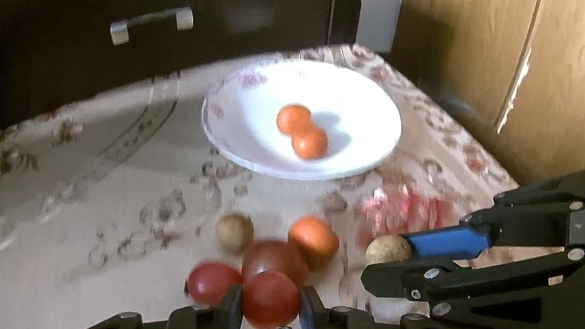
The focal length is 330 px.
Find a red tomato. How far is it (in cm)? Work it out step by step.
Pixel: (270, 300)
Edge pixels: (261, 273), (280, 326)
Span in the image = √((280 − 261)² + (326 − 273)²) = 56 px
True span ≈ 2.6 cm
Depth = focal length × true span ÷ span in the image = 330 × 2.6 ÷ 56 = 15.3 cm
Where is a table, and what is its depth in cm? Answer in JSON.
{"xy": [24, 227], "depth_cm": 23.6}
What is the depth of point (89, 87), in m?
0.33
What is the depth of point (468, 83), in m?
0.69
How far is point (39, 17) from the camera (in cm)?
24.1
